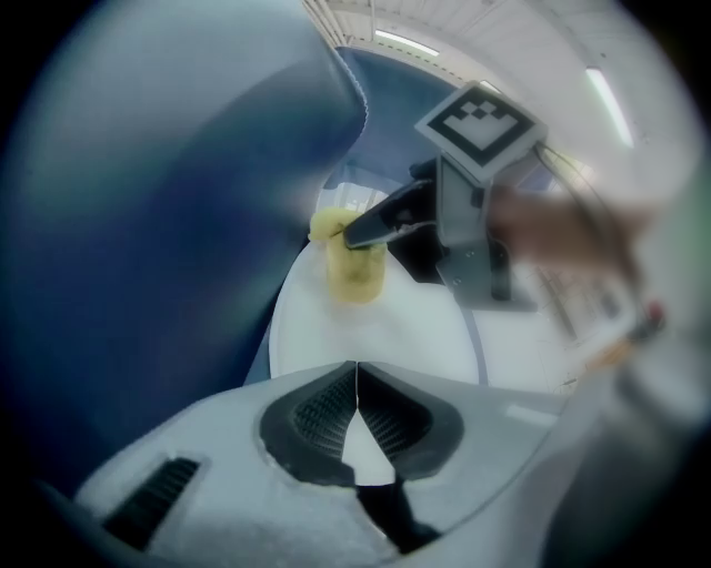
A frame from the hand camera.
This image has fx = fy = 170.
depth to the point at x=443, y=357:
0.215 meters
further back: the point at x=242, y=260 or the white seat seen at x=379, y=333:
the white seat seen at x=379, y=333
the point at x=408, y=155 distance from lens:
0.326 meters
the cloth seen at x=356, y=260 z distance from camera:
0.179 meters
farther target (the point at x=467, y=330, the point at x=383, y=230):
the point at x=467, y=330
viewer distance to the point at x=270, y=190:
0.137 meters
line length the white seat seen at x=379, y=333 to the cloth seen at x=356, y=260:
0.102 meters
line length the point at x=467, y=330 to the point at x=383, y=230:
0.254 meters
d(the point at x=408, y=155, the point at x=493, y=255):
0.356 meters
